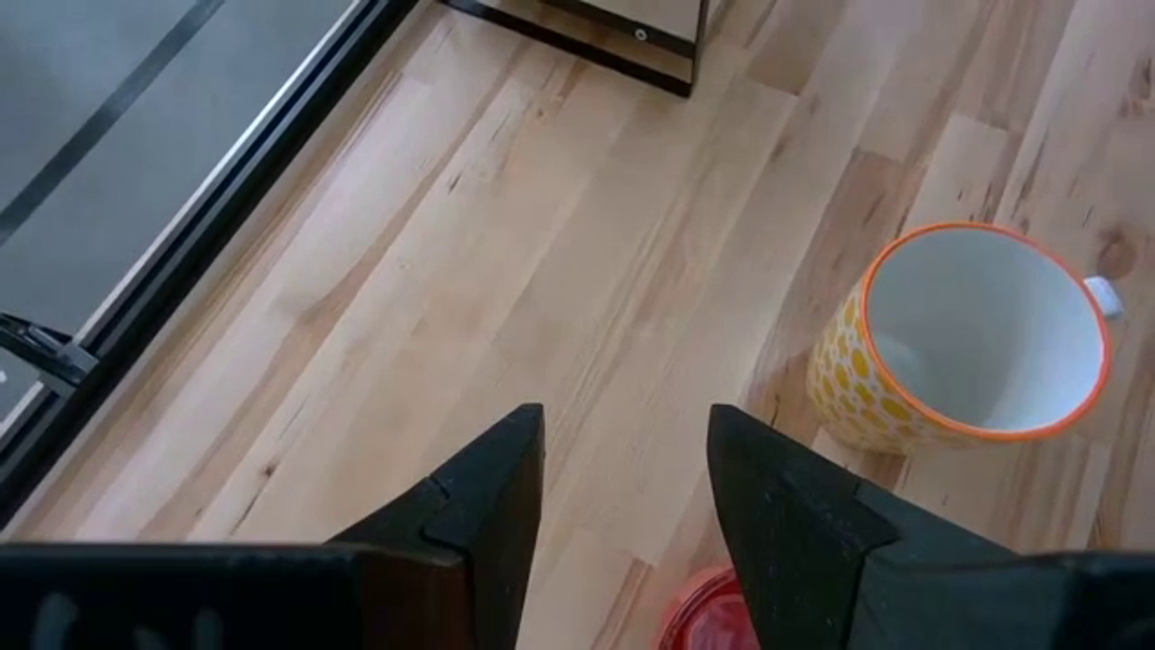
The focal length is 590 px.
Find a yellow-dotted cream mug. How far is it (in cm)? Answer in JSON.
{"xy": [960, 358], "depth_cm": 27.7}
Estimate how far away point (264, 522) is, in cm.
30.7
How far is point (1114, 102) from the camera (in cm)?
35.8
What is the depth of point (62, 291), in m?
1.34
